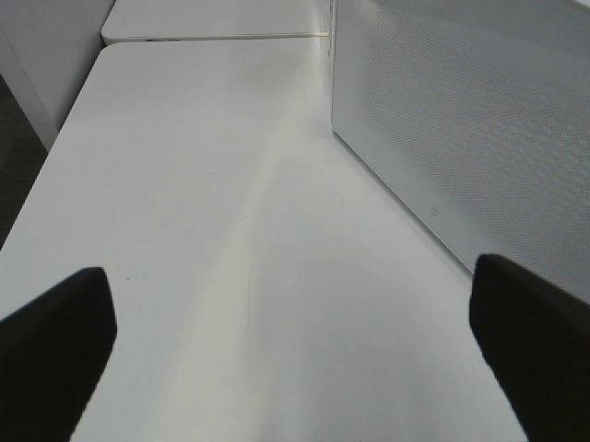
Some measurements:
Pixel (350, 204) has a depth from the camera of 47.5 cm.
Between pixel (424, 146) and pixel (274, 122), the distance is 22.7 cm.
Along the camera's viewing axis, pixel (424, 146) is 39.5 cm out.
The z-distance from the camera to pixel (156, 98) is 61.3 cm.
